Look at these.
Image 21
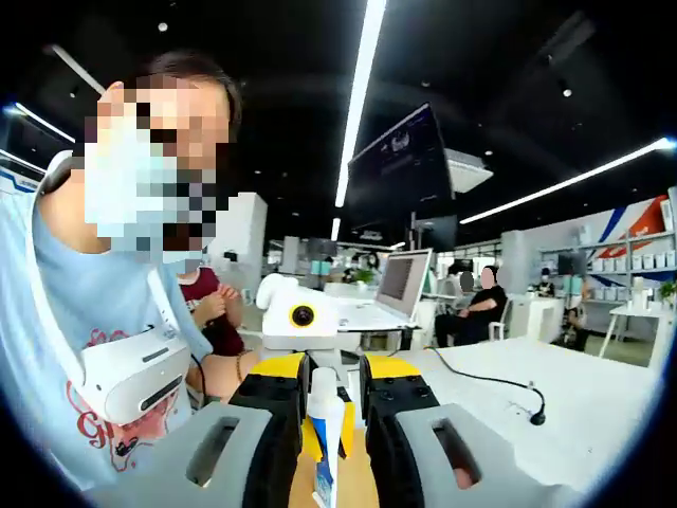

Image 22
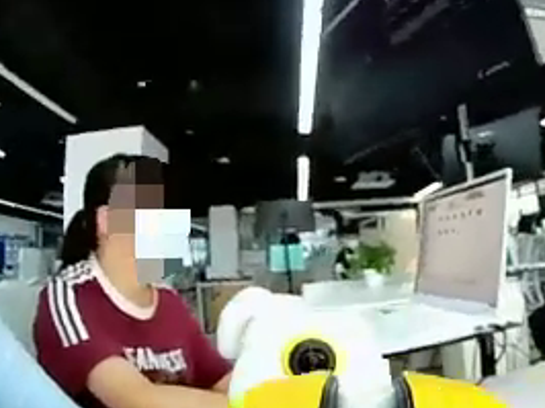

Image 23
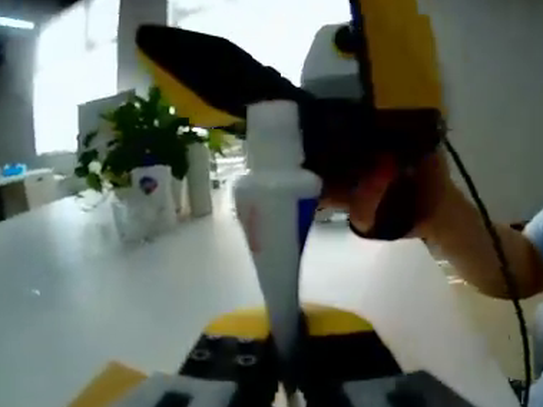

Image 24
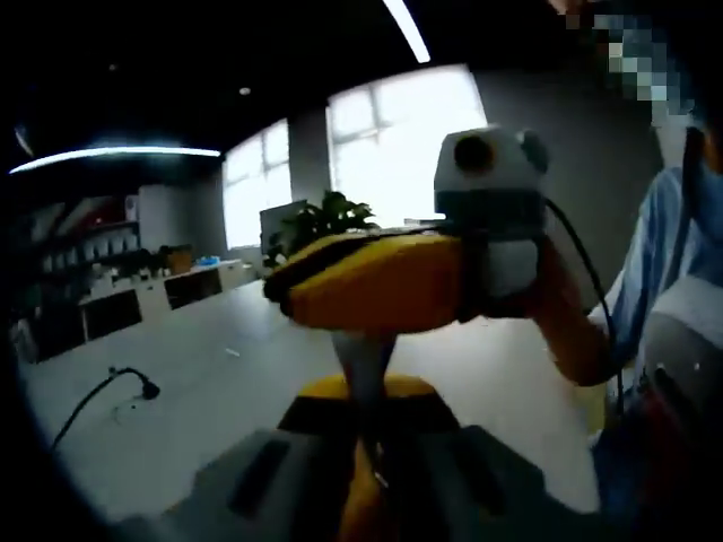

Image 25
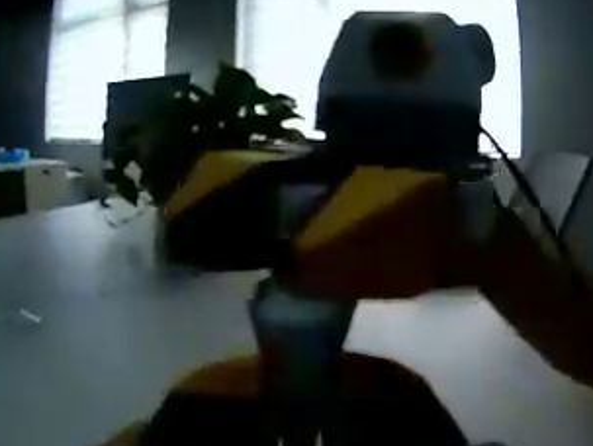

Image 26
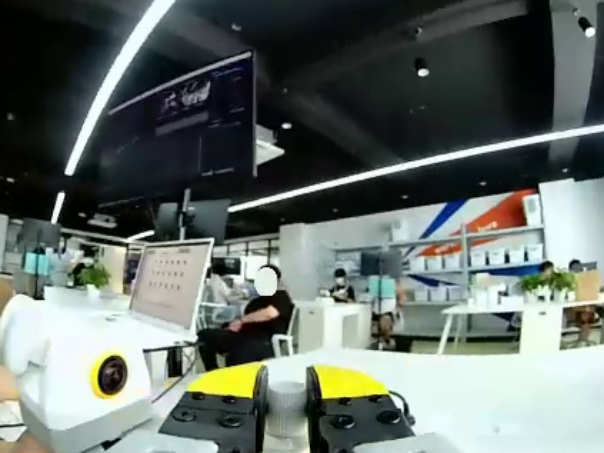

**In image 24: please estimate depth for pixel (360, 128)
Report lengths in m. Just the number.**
2.32

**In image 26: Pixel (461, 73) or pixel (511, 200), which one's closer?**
pixel (461, 73)

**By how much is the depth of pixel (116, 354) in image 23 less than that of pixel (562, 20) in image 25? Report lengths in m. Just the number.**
1.45

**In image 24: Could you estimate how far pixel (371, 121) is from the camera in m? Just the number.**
2.26

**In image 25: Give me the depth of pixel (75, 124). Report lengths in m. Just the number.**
3.30

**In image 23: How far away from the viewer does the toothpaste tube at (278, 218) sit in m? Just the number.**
0.08

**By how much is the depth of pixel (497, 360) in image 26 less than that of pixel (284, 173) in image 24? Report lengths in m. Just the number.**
2.11

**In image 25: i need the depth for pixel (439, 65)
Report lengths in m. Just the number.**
0.16

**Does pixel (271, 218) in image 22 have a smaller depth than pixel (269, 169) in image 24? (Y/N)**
N

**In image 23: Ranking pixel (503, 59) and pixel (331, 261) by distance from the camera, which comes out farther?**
pixel (503, 59)

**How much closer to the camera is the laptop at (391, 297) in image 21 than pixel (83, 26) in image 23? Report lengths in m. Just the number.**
1.65

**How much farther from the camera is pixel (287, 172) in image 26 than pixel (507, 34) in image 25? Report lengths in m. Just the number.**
2.84

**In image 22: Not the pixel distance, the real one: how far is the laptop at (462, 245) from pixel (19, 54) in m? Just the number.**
4.11

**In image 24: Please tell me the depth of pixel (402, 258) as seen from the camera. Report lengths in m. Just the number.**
0.06

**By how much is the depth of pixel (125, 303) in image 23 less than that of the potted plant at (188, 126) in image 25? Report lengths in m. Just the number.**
0.41

